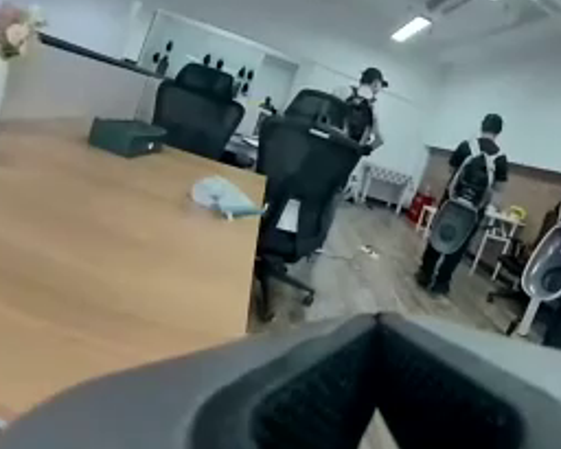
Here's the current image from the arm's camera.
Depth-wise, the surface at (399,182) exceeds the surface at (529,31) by 9.2 feet.
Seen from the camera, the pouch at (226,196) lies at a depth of 2.5 feet.
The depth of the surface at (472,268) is 10.7 feet.
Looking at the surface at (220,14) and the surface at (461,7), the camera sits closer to the surface at (461,7).
